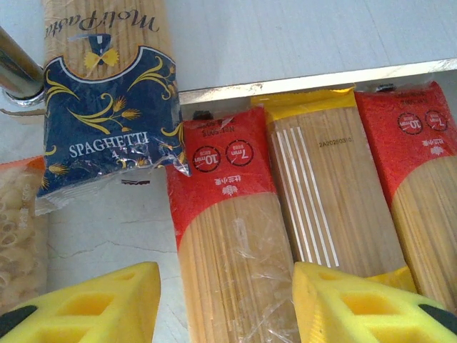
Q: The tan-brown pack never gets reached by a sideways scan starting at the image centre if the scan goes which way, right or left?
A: right
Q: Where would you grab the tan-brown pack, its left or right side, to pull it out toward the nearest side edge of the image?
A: left
